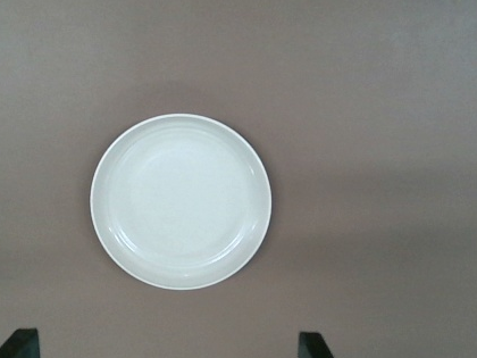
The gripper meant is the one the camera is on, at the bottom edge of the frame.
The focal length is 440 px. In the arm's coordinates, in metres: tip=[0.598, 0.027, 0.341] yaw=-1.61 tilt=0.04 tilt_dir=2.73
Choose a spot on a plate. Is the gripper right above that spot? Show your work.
Plate: pixel (182, 196)
Going straight down, the gripper lands at: (193, 188)
Gap right in the picture ~ -0.014 m
Gap up in the picture ~ -0.010 m
Picture right, in the arm's axes = (cos(yaw), sin(yaw)) = (cos(-1.61), sin(-1.61)) = (-0.039, -0.999)
Picture up, in the arm's axes = (-sin(yaw), cos(yaw)) = (0.999, -0.039)
Move = gap right * picture right + gap up * picture up = -0.014 * (-0.039, -0.999) + (-0.010) * (0.999, -0.039) = (-0.009, 0.014) m
Goal = tip + move = (0.598, 0.027) + (-0.009, 0.014) = (0.589, 0.041) m
Length of the move = sqrt((-0.009)**2 + 0.014**2) = 0.017 m
Lined up (within 0.02 m)? 0.017 < 0.02, so yes
